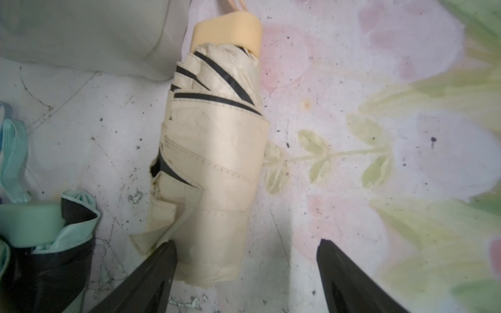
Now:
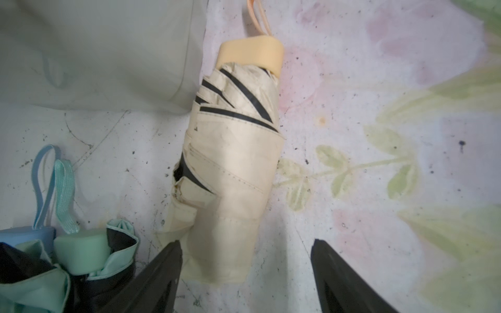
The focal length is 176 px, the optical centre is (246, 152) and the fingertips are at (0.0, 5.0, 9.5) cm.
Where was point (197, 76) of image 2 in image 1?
[179, 40]
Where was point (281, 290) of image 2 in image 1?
[250, 272]
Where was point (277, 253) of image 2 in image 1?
[249, 236]
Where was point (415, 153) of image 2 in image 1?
[391, 145]
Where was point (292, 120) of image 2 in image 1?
[277, 101]
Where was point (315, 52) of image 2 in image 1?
[306, 33]
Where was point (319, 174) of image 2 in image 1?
[298, 158]
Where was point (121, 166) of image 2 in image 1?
[86, 133]
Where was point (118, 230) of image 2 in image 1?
[75, 202]
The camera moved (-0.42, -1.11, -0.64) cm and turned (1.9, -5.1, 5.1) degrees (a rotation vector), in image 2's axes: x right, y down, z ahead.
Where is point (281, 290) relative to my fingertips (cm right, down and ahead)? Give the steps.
Match in image 1: (250, 272)
Lens distortion: small, but non-square pixels can throw off triangulation
Depth by eye ≈ 13.3 cm
Right of the camera ≈ 2.6 cm
Down from the camera ≈ 9.8 cm
Offset = (right, down, depth) - fingertips = (2.6, 9.8, 13.3) - (0.0, 5.0, 9.5) = (2.6, 4.8, 3.8) cm
Would closing now pinch that exact spot? no
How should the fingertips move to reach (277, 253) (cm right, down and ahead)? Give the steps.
Match in image 1: (249, 236)
Lens distortion: small
With the camera's turn undone = (249, 236) rotated by (-1.9, 5.1, -5.1) degrees = (273, 243)
Parallax in y = 243 - 253 = -10 px
Pixels from centre = 243 - 152 = 91 px
Depth = (focal length * move down - pixels from centre * move ahead) / parallax = (176 * (-1.11) - 91 * (-0.64)) / (-10) = (-195.36 - (-58.24)) / (-10) = -137.12 / (-10) = 13.7 cm
Right of the camera ≈ 2.4 cm
Down from the camera ≈ 7.4 cm
Offset = (right, down, depth) - fingertips = (2.4, 7.4, 13.7) - (0.0, 5.0, 9.5) = (2.4, 2.4, 4.2) cm
Would closing now pinch that exact spot? no
